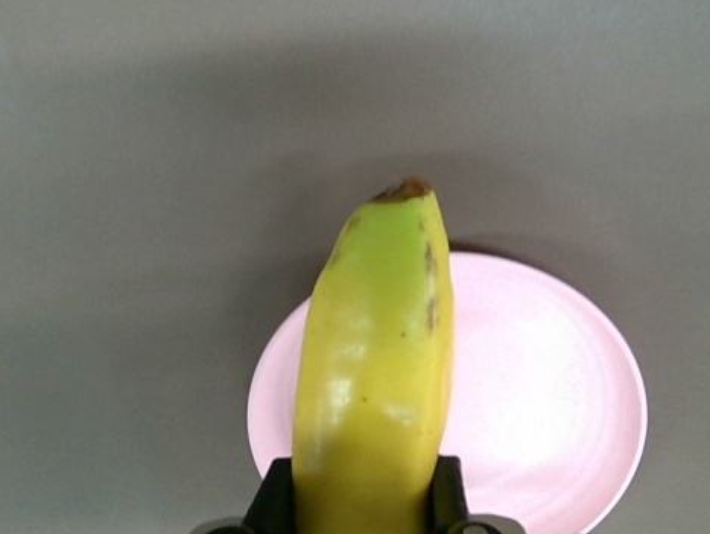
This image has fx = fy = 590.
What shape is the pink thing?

Round

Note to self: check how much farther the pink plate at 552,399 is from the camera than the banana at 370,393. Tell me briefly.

Roughly 6.1in farther from the camera.

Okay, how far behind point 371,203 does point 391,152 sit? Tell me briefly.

About 4.4in further away.

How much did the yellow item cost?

Can't tell from the photo.

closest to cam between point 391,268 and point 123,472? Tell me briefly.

Point 391,268.

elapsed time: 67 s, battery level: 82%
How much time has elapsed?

The elapsed time is 67 seconds.

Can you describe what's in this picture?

A gripper holds a banana above a plate on a plain gray surface.

